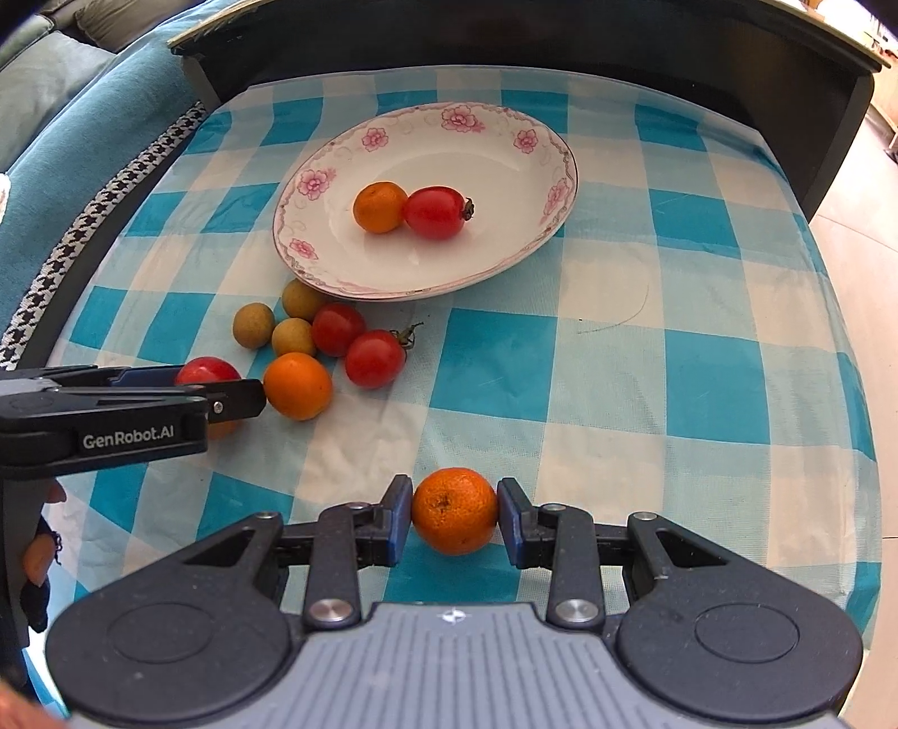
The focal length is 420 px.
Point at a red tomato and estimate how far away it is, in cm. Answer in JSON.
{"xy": [435, 213], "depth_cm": 21.4}
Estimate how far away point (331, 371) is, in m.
0.215
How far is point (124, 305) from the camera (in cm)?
26.0
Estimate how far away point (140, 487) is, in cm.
20.0
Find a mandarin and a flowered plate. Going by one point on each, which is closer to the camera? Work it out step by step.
Mandarin: at (453, 504), depth ≈ 13.0 cm
Flowered plate: at (497, 155), depth ≈ 25.1 cm
Compare the depths: 13.0 < 25.1
Answer: mandarin
